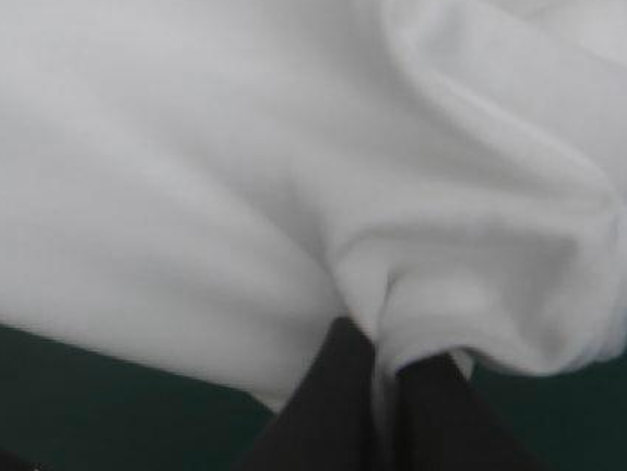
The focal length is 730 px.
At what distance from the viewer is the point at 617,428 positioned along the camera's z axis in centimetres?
17.8

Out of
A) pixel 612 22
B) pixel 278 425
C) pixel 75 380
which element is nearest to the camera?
pixel 278 425

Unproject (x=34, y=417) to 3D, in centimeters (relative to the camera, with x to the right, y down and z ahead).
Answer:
(-9.0, 5.8, 25.2)

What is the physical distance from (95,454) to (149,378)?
4.0 cm

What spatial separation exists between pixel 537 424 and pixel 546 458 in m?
0.01

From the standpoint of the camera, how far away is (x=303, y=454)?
0.08m

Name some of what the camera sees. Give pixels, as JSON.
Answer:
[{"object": "T-shirt", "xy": [196, 81]}]

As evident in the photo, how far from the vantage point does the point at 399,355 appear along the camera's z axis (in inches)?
4.14

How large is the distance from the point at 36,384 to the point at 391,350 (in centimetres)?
17.3

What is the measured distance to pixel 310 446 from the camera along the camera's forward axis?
8.3 cm

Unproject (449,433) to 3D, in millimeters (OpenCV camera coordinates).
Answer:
(16, 22, 84)

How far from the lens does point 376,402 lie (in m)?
0.11

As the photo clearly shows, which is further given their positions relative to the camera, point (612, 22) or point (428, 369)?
point (612, 22)

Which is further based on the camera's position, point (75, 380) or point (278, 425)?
point (75, 380)

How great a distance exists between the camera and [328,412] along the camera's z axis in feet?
0.30

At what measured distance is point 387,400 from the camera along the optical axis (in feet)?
0.36

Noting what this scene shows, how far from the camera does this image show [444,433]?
8.4 cm
